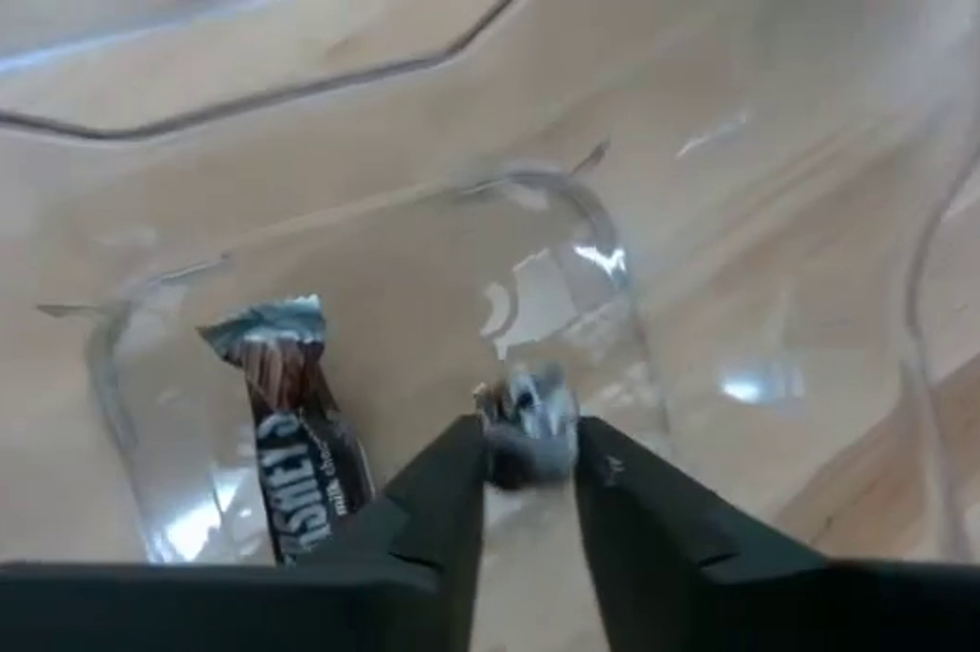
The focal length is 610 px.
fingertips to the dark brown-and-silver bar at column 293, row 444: 6.6 centimetres.
